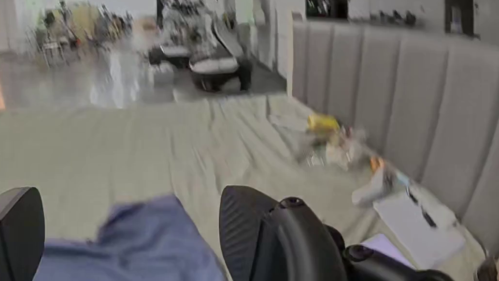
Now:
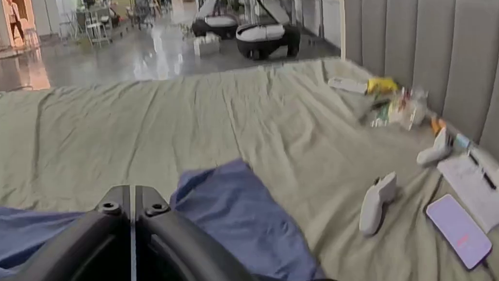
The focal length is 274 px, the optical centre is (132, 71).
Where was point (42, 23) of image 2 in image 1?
[1, 38]
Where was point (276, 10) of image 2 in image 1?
[230, 43]
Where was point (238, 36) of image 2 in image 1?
[192, 66]
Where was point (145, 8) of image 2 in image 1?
[103, 32]
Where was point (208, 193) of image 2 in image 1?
[136, 225]
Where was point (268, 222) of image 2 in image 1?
[191, 256]
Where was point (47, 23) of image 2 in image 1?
[6, 39]
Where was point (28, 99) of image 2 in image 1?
out of view
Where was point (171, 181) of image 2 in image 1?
[101, 211]
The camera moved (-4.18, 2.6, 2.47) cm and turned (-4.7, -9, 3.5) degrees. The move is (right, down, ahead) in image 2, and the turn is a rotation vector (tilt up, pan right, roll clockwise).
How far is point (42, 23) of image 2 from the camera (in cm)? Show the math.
Match in image 1: (1, 38)
Lens distortion: too large to triangulate
Estimated depth ≈ 758.3 cm
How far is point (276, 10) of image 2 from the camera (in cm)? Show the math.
Match in image 1: (230, 43)
Lens distortion: too large to triangulate
Estimated depth ≈ 273.8 cm
